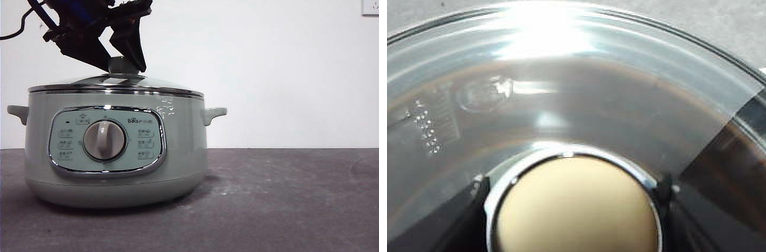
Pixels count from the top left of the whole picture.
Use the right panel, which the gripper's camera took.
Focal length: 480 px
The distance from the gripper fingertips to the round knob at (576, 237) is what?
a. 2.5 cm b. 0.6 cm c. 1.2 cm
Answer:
a
